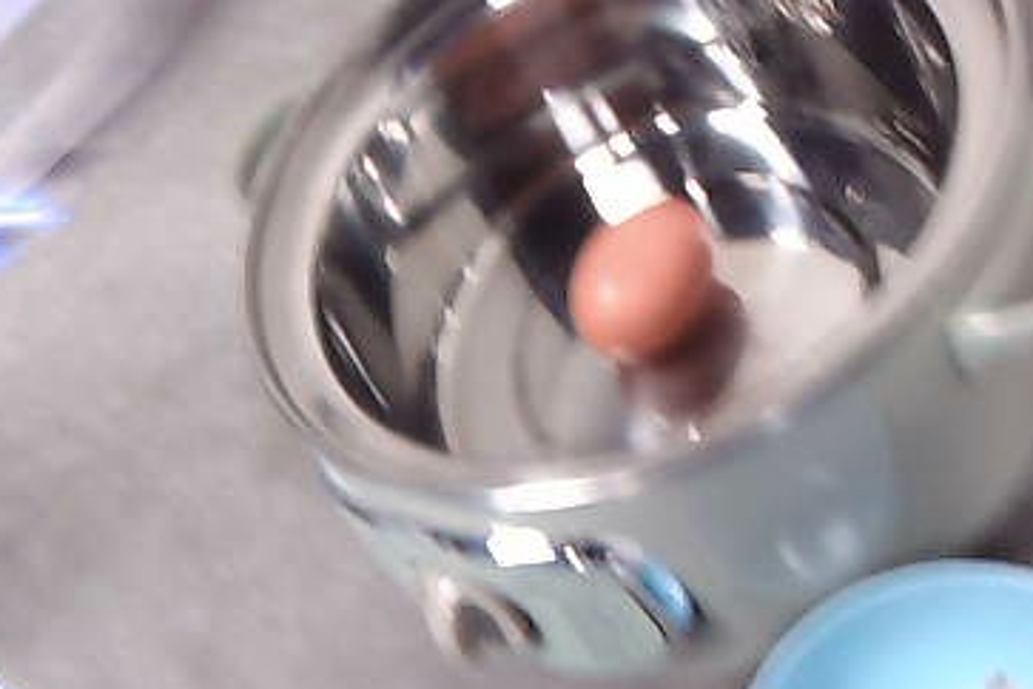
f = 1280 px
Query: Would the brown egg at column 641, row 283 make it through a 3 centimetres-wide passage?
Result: No
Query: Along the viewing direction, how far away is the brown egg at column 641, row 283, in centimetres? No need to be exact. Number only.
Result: 41
